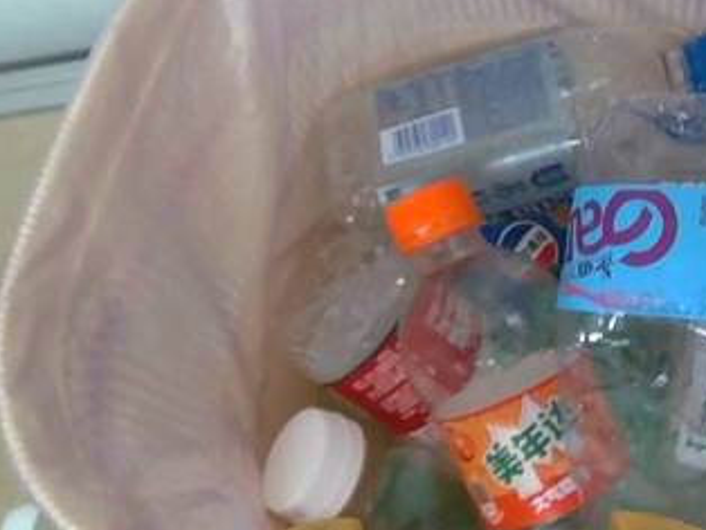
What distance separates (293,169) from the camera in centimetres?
34.4

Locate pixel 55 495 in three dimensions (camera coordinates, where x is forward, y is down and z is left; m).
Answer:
(0.213, 0.052, 0.066)

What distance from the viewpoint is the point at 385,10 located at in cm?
33.8

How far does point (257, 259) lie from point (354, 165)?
52 millimetres

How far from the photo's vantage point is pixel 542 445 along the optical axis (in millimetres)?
275

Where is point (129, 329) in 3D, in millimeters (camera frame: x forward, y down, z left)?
(275, 19, 65)

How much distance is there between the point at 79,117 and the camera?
10.30 inches

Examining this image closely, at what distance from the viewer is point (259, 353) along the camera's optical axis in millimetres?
341

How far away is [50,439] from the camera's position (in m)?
0.227

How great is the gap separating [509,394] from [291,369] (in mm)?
102

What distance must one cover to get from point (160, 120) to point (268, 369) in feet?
0.354

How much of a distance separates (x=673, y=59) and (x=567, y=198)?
65 mm

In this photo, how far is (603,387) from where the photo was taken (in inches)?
10.29

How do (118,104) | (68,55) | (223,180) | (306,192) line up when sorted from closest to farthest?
(118,104) → (223,180) → (306,192) → (68,55)

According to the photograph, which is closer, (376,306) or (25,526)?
(376,306)

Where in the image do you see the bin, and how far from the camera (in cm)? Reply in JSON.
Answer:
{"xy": [174, 153], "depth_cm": 29.2}

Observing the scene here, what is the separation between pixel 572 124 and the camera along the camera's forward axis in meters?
0.312

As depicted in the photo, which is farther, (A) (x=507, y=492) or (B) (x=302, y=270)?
(B) (x=302, y=270)
